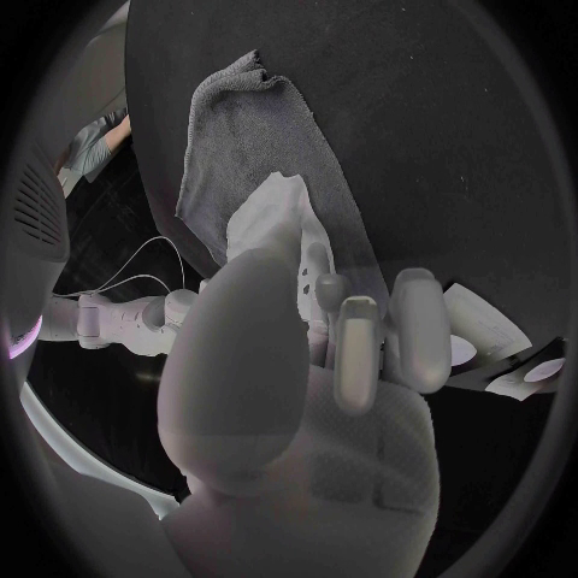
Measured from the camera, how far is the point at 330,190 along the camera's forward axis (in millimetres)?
120

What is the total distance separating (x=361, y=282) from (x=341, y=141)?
11.9cm

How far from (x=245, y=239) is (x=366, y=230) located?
0.160 m

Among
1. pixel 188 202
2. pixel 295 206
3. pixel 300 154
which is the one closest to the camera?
pixel 300 154

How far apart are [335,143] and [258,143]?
6.4 centimetres

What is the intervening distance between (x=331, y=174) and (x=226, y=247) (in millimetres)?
212

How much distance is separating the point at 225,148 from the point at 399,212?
0.528 feet

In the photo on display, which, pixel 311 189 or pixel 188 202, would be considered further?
pixel 188 202

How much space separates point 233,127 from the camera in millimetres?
109

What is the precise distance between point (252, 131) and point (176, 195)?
21.7cm

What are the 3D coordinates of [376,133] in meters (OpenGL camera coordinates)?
(0.054, 0.080, -0.076)

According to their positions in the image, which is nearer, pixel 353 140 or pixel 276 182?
pixel 353 140

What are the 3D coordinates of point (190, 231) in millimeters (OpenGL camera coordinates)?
(-215, 102, -308)

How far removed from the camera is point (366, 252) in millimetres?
144

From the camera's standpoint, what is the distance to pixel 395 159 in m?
0.081

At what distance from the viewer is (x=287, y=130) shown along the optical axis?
3.90 inches

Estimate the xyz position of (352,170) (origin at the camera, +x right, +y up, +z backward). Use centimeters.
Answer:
(4.5, 7.0, -10.2)

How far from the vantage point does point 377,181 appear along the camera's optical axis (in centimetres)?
9.8

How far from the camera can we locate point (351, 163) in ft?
0.324

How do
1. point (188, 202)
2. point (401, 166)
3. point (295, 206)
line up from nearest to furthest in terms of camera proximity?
1. point (401, 166)
2. point (295, 206)
3. point (188, 202)

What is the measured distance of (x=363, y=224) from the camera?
0.416 feet

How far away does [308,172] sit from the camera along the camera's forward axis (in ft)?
0.386
